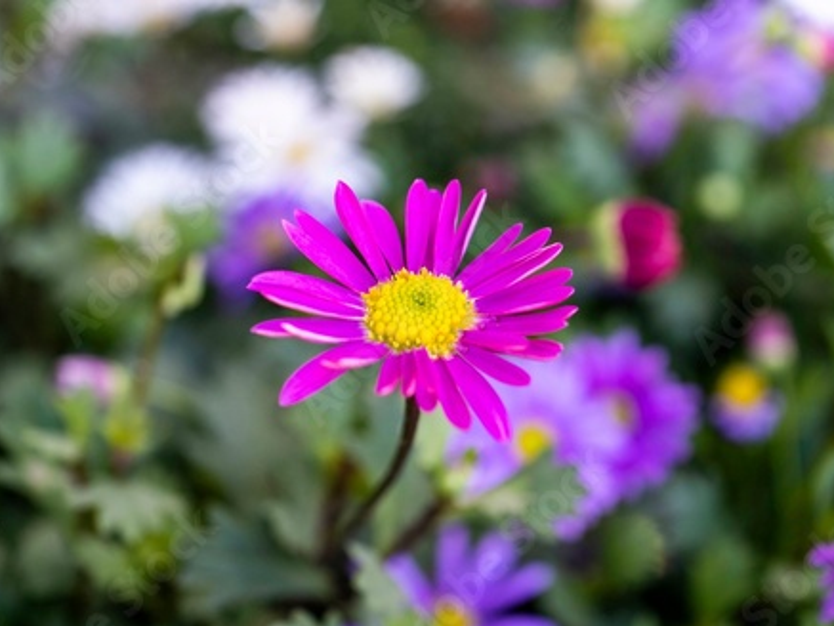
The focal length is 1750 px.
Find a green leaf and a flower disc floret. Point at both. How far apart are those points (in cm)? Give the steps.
Green leaf: at (245, 569), depth ≈ 23.3 cm
Flower disc floret: at (418, 313), depth ≈ 18.6 cm
Offset in the image plane ≈ 4.1 cm
Depth offset = 23.3 - 18.6 = 4.7 cm
Distance = √(offset in the image plane² + depth offset²) = √(4.1² + 4.7²) = 6.2 cm
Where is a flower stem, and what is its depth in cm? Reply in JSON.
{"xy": [390, 474], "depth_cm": 20.2}
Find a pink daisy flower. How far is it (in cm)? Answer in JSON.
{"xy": [420, 302], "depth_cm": 18.7}
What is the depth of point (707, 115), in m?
0.325
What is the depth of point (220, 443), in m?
0.264
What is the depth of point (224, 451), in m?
0.263
